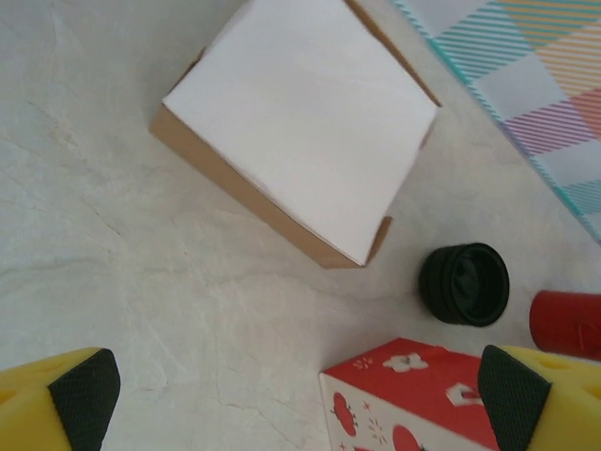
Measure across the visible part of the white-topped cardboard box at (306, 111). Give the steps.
Real size ~ 20.3 cm
Edge pixels: (214, 39), (400, 185)
Apparent size = sqrt((400 - 214)**2 + (185 - 39)**2) = 236 px
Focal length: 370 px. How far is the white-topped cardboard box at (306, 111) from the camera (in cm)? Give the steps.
Distance = focal length * real size / apparent size = 370 * 20.3 / 236 = 31.8 cm
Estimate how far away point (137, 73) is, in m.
0.294
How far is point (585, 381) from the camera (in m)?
0.070
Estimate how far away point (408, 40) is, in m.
0.459
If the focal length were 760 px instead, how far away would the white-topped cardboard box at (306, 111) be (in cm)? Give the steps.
Distance = focal length * real size / apparent size = 760 * 20.3 / 236 = 65.4 cm
